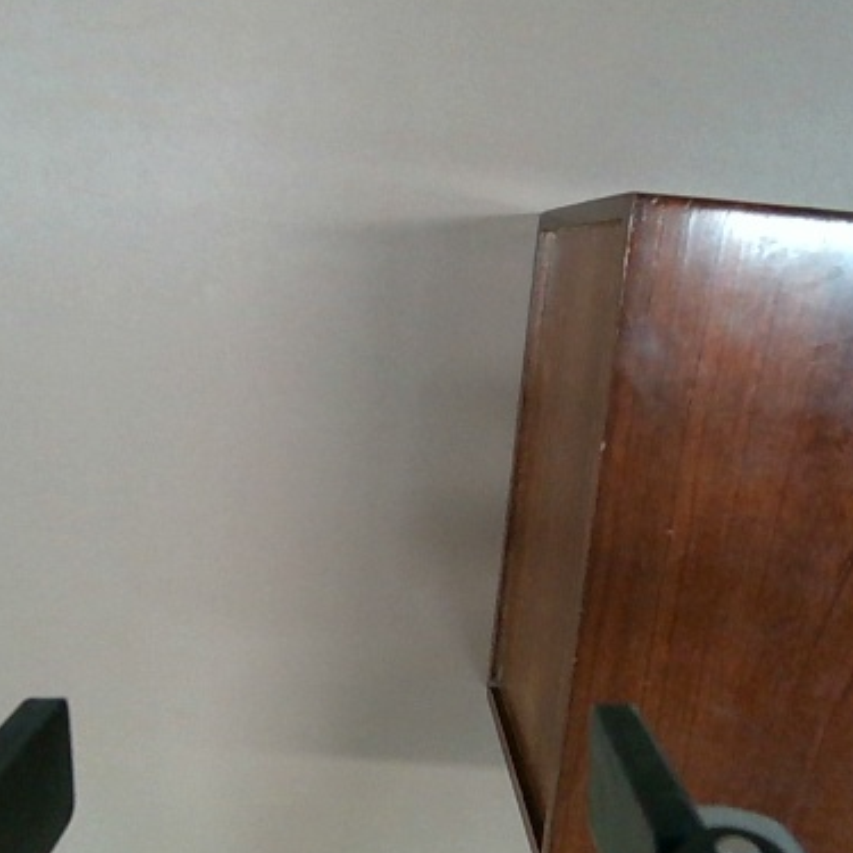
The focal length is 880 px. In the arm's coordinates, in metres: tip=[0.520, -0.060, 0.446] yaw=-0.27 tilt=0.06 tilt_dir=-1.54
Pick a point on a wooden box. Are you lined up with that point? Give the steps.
Wooden box: pixel (810, 497)
Going straight down, the gripper lands at: (358, 414)
Offset right in the picture ≈ 0.213 m
Offset up in the picture ≈ -0.015 m
Picture right, in the arm's axes = (cos(yaw), sin(yaw)) = (cos(-0.27), sin(-0.27)) = (0.964, -0.267)
Picture up, in the arm's axes = (-sin(yaw), cos(yaw)) = (0.267, 0.964)
Move = offset right * picture right + offset up * picture up = 0.213 * (0.964, -0.267) + (-0.015) * (0.267, 0.964) = (0.201, -0.071) m
Goal = tip + move = (0.520, -0.060) + (0.201, -0.071) = (0.721, -0.131) m
Distance to move = sqrt(0.201^2 + (-0.071)^2) = 0.213 m
Lined up (within 0.02 m)? 0.213 >= 0.02, so no
